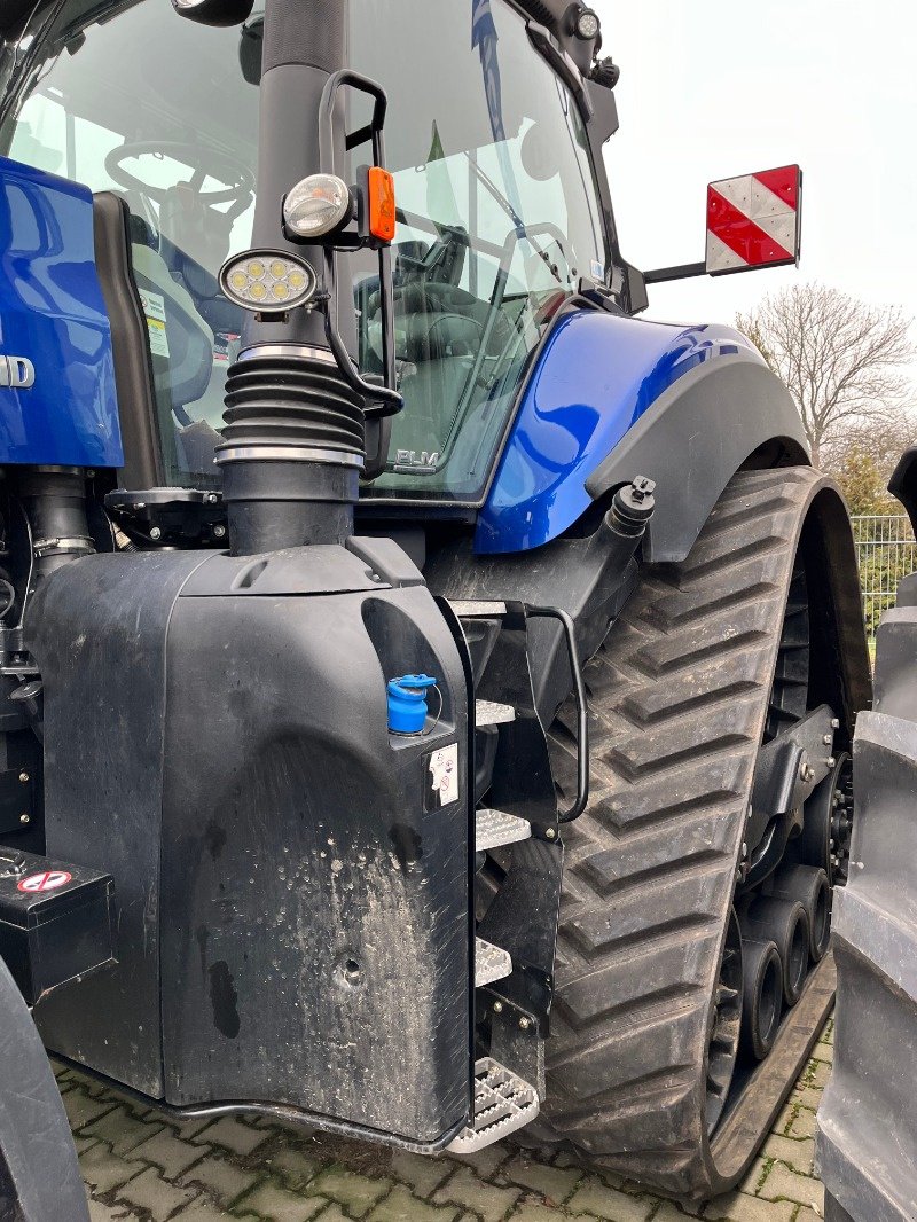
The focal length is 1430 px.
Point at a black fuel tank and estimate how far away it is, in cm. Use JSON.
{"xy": [263, 832], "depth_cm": 269.2}
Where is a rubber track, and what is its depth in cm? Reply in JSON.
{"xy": [665, 835], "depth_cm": 335.1}
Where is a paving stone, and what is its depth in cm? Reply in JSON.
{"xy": [350, 1189], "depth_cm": 359.0}
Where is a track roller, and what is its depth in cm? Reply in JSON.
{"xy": [761, 996], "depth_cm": 399.9}
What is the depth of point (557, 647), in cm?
328.7
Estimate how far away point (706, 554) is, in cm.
381.3
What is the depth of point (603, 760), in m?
3.49
